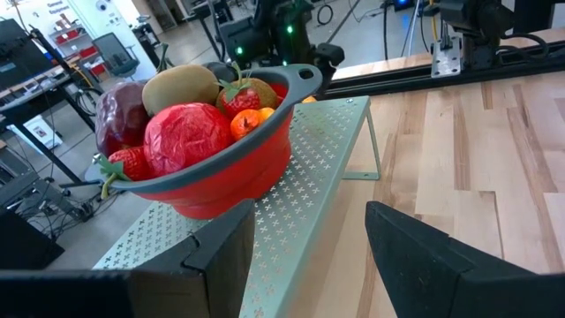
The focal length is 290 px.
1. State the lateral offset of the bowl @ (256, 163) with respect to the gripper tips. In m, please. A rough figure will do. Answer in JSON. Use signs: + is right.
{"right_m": -0.03}
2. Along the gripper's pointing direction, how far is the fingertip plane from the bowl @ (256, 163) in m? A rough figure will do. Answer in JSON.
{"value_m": 0.12}
